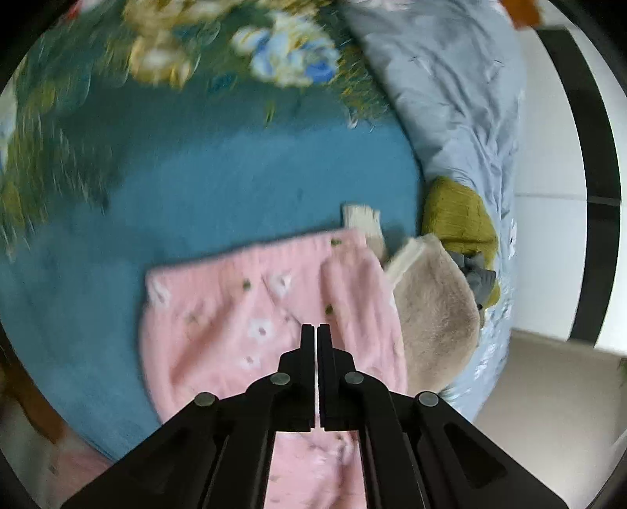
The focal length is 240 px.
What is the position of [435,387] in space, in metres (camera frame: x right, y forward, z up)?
(0.224, 0.357, -0.213)

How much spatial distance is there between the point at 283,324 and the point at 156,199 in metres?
0.213

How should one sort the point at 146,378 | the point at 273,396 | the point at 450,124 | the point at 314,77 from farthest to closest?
the point at 450,124 → the point at 314,77 → the point at 146,378 → the point at 273,396

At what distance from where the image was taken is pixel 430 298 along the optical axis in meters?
0.353

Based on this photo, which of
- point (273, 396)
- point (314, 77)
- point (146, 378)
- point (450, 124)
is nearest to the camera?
point (273, 396)

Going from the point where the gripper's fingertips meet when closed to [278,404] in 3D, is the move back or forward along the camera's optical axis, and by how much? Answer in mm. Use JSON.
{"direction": "back", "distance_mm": 58}

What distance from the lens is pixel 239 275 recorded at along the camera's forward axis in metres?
0.266

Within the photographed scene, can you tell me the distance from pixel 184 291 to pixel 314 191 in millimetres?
212

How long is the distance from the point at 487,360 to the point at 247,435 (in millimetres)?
1119

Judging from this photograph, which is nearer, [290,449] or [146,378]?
[146,378]

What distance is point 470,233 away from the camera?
1.453ft

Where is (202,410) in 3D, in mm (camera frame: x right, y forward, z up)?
(-35, 61, -45)

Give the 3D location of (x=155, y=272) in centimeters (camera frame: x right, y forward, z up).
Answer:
(-16.9, 22.2, -0.4)

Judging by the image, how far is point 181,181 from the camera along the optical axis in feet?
0.747

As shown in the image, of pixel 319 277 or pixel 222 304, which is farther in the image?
pixel 319 277

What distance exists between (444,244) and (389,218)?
0.150 meters

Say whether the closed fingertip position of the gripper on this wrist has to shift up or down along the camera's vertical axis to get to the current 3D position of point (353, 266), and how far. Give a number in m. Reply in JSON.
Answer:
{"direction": "up", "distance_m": 0.038}

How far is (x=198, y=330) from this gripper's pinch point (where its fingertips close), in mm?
160

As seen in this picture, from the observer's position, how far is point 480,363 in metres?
0.688

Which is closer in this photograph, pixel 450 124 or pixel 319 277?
pixel 319 277

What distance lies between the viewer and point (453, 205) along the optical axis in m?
0.430

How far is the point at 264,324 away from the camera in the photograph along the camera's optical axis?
0.281 meters

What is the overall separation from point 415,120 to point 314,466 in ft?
2.399

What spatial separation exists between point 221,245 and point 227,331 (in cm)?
9.8

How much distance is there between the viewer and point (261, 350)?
0.905ft

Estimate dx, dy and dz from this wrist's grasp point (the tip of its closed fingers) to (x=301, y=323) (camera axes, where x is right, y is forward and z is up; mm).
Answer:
(-13, 174, -35)

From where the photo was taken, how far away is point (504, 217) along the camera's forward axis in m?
0.628
